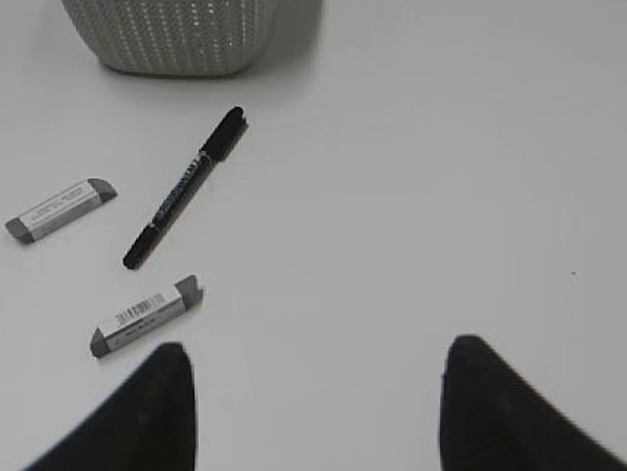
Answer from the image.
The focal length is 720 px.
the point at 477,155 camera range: 0.465 meters
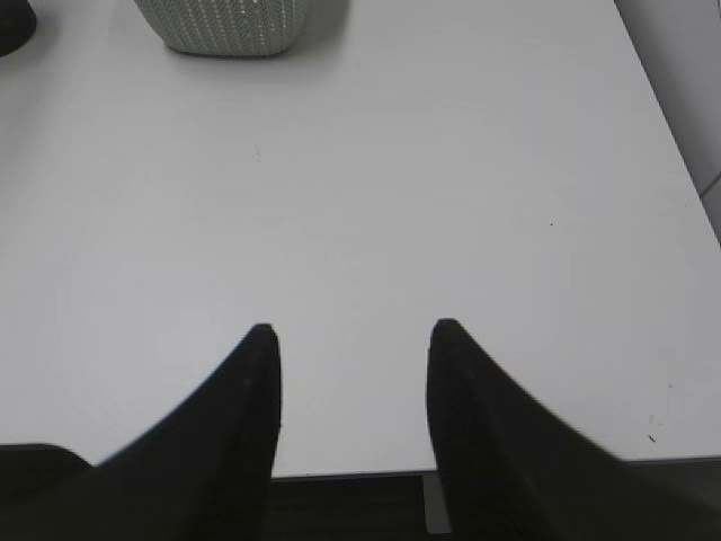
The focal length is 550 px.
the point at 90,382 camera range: 0.333 meters
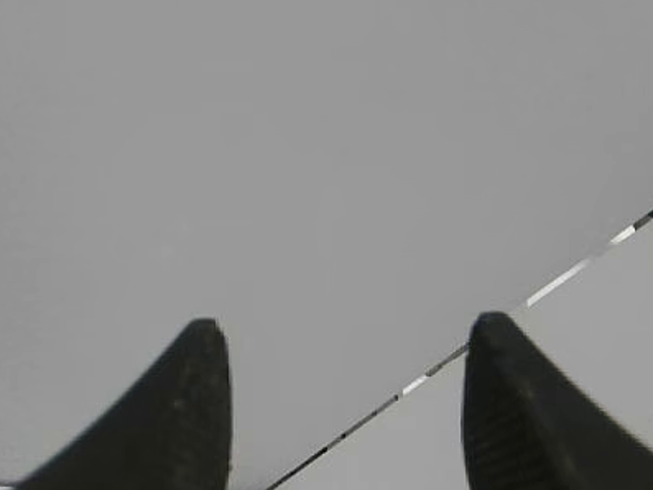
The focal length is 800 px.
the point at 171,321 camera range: 0.362 meters
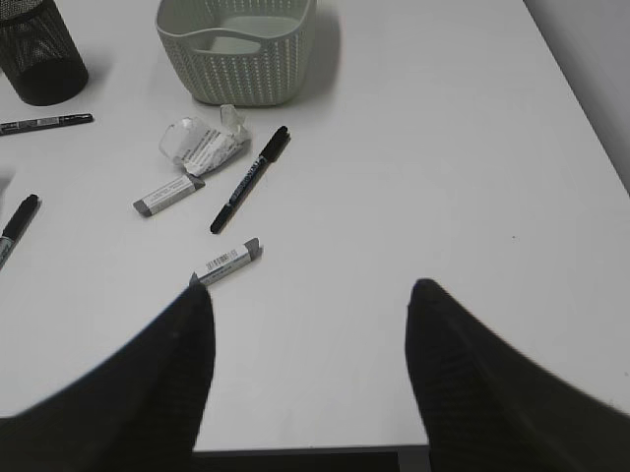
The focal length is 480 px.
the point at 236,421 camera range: 0.324 meters
